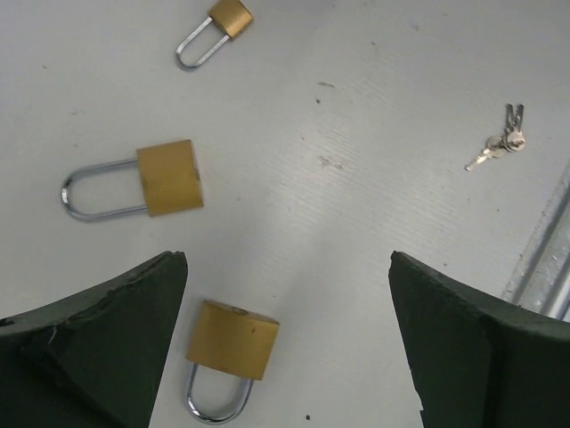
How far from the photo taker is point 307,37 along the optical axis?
1.005 feet

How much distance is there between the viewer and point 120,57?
0.297 m

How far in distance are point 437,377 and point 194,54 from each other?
299mm

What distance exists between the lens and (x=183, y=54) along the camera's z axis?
29.9cm

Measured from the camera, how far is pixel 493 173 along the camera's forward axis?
31.7cm

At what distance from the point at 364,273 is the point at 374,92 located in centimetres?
16.1

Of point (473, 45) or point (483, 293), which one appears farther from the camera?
point (473, 45)

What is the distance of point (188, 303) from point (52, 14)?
27.1cm

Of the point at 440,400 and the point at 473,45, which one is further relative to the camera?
the point at 473,45

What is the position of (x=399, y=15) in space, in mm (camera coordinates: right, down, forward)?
(103, -182, 311)

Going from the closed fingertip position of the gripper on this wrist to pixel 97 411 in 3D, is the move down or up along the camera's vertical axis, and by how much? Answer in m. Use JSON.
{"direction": "down", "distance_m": 0.029}

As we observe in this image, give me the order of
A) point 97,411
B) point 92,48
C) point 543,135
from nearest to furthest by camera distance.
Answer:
point 97,411 < point 92,48 < point 543,135

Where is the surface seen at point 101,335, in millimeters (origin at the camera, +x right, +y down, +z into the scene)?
(-45, 29, 85)

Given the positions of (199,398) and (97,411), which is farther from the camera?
(199,398)

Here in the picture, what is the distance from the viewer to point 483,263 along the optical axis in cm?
31.6

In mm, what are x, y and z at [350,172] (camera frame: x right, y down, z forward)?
(57, -40, 309)

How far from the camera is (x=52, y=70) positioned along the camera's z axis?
293 mm

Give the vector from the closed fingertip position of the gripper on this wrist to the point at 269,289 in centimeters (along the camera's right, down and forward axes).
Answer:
(-1.4, 4.4, 15.5)

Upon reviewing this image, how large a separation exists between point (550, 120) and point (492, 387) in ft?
1.124

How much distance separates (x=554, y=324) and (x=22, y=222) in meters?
0.356

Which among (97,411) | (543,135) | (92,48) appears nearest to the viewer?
(97,411)

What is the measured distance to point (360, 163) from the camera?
0.309m

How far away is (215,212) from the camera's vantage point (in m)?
0.302

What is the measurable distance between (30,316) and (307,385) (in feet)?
0.892

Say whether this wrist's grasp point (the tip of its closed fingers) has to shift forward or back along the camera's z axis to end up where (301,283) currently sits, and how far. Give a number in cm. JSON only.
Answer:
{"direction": "forward", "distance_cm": 15.7}

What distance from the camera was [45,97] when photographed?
11.55 inches

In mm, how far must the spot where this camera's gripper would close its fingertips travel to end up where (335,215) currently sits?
166
